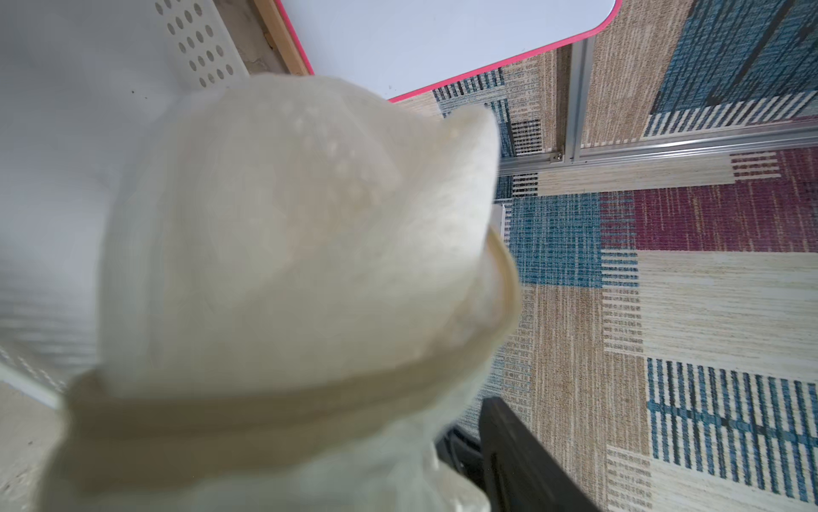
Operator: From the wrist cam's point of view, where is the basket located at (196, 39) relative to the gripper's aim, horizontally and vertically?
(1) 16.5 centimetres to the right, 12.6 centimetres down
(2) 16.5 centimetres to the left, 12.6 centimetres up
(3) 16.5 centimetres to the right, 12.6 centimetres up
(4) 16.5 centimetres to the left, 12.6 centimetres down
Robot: 2
